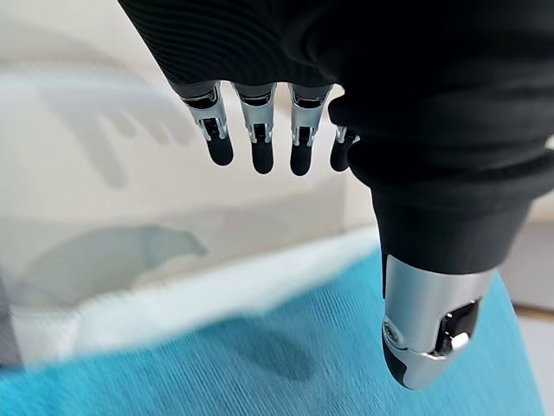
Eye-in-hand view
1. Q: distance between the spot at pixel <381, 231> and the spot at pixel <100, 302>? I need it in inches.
~8.6 inches
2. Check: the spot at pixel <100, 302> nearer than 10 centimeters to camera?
No
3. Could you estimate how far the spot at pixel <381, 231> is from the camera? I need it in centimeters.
~6.7 centimeters
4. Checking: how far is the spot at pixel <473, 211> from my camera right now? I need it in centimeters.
~4.9 centimeters
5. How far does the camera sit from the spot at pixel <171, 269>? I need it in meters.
~0.231 meters
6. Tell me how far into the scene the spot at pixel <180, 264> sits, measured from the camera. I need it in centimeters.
~23.5 centimeters
